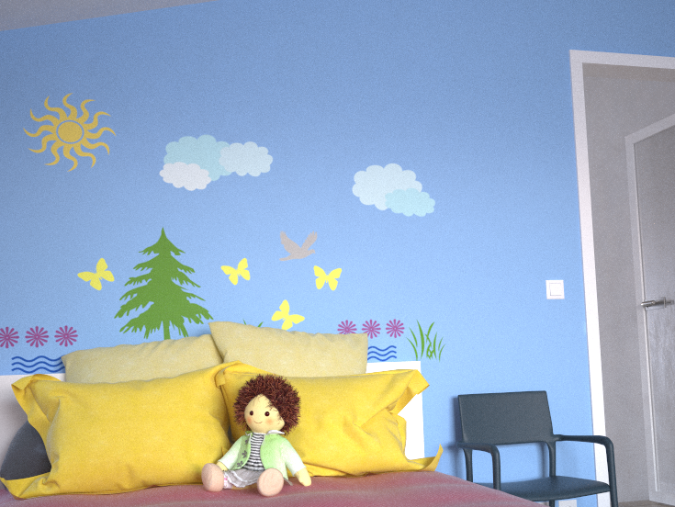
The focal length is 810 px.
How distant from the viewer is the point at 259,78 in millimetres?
3219

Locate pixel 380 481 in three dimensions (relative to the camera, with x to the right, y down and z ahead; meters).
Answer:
(0.12, 0.64, 2.24)

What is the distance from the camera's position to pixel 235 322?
2829 millimetres

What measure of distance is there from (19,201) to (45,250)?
0.19 metres

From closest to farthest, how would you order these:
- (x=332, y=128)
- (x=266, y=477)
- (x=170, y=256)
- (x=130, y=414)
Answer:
(x=266, y=477) → (x=130, y=414) → (x=170, y=256) → (x=332, y=128)

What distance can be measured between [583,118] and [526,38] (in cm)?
42

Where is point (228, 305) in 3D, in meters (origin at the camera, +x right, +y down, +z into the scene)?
(-0.41, 0.20, 3.06)

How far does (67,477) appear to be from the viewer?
2.20m

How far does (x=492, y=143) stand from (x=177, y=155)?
128 cm

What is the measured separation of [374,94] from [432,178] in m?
0.41

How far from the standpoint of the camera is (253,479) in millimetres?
2130

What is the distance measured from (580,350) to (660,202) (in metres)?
1.44

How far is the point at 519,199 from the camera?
11.1ft

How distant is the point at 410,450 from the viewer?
9.96 feet

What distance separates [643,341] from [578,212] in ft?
4.60

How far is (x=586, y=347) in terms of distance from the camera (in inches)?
132

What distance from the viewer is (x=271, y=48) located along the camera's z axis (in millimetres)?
3248

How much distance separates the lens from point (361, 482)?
2.24m

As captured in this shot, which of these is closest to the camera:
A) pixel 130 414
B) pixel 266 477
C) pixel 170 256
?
pixel 266 477

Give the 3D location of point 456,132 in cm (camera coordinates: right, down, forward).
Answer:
(49, -50, 337)

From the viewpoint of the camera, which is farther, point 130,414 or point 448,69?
point 448,69

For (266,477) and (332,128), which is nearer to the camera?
(266,477)

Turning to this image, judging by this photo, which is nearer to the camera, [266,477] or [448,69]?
[266,477]
